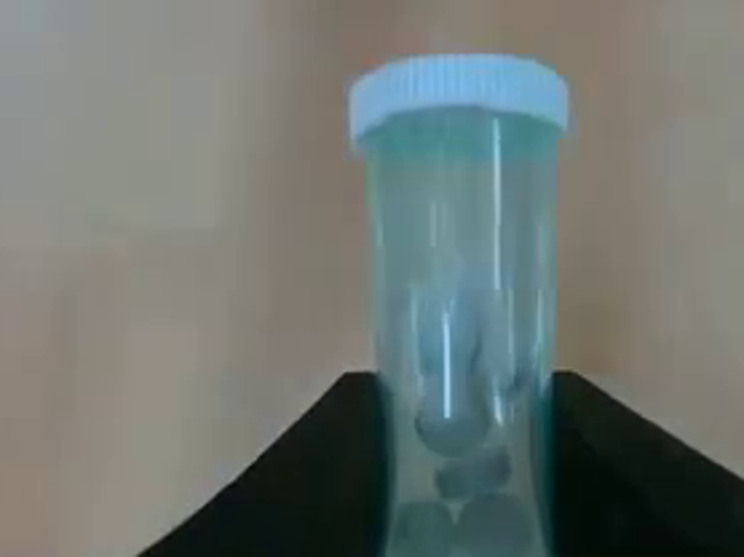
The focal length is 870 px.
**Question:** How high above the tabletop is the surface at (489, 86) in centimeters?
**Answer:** 7.7

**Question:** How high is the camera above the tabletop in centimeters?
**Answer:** 16.7

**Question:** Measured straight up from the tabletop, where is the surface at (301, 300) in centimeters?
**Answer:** 0.0

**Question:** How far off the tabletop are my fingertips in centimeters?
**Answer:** 5.7

